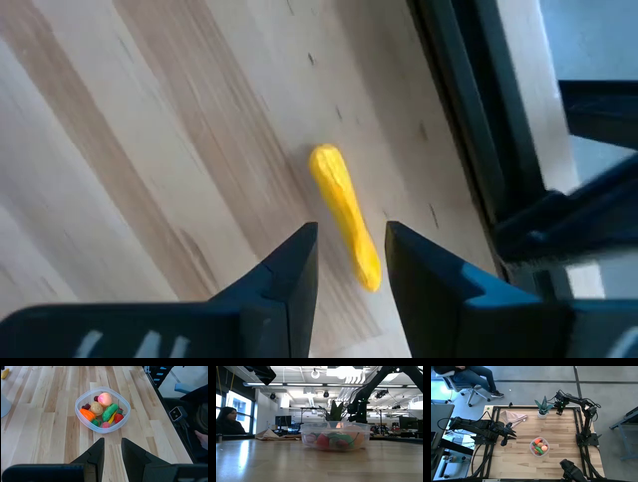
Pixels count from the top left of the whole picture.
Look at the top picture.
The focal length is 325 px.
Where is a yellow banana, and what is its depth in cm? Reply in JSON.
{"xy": [339, 199], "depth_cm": 13.3}
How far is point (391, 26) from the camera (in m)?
0.12
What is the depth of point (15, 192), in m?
0.14
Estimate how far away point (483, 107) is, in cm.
11.0
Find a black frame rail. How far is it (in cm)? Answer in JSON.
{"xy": [468, 129], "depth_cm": 11.4}
